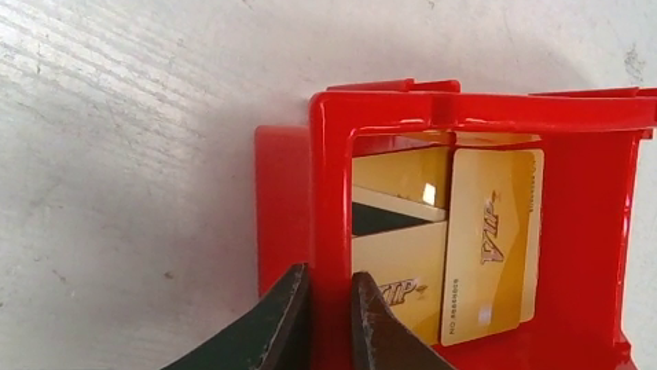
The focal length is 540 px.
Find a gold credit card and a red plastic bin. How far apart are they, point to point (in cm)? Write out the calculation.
Gold credit card: pixel (491, 281), depth ≈ 25.8 cm
Red plastic bin: pixel (573, 343), depth ≈ 25.5 cm
Difference across the image ≈ 4.9 cm
Depth difference = 25.8 - 25.5 = 0.3 cm
Straight-line distance = √(difference across the image² + depth difference²) = √(4.9² + 0.3²) = 4.9 cm
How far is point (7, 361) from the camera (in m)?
0.171
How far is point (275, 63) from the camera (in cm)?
19.6
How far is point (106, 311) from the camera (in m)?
0.183
